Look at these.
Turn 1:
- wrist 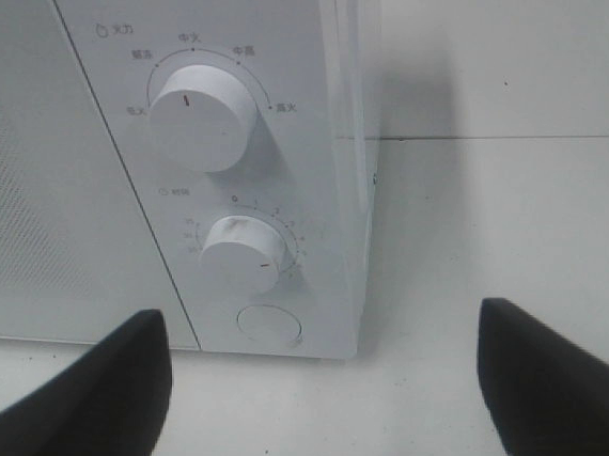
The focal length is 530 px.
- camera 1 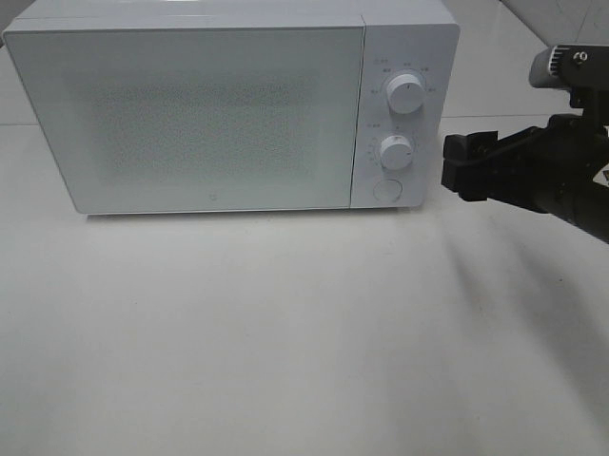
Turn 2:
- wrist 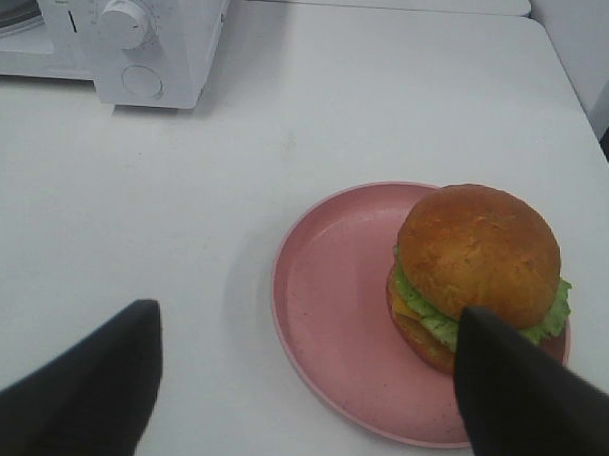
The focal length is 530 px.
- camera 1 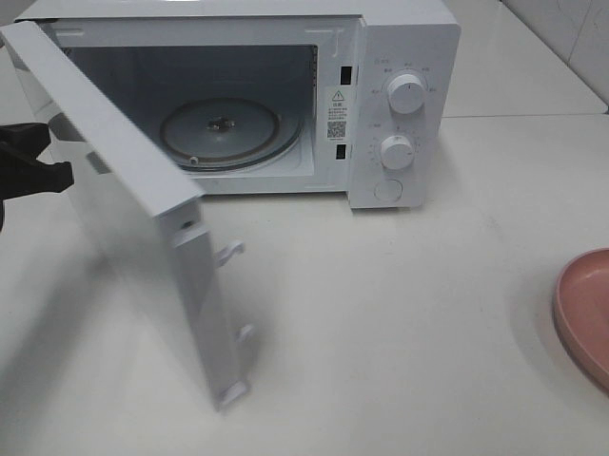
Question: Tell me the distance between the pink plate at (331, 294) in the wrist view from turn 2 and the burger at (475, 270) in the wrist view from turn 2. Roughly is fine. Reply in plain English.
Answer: approx 12 cm

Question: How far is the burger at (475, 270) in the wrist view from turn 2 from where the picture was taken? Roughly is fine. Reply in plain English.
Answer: Roughly 31 cm from the viewpoint.

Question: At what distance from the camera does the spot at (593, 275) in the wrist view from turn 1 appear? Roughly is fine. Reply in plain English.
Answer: Roughly 37 cm.

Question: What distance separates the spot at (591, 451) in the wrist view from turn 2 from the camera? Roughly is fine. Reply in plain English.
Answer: The depth is 7 cm.

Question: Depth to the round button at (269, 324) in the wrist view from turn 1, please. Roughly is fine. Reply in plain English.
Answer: I'd estimate 29 cm.

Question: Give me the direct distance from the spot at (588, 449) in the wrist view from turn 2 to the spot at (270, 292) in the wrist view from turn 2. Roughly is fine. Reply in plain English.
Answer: approx 31 cm

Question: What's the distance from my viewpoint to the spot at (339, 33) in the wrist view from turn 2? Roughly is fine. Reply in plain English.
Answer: Estimated at 62 cm.

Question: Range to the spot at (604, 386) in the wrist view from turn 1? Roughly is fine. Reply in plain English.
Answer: Depth: 9 cm.

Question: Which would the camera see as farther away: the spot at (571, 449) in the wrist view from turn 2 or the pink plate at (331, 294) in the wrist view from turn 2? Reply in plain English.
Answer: That's the pink plate at (331, 294) in the wrist view from turn 2.

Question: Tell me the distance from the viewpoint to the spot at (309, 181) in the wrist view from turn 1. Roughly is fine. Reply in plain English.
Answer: The camera is 22 cm from the spot at (309, 181) in the wrist view from turn 1.

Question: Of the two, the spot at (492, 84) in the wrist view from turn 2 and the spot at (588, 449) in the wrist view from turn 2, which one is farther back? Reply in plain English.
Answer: Farther: the spot at (492, 84) in the wrist view from turn 2

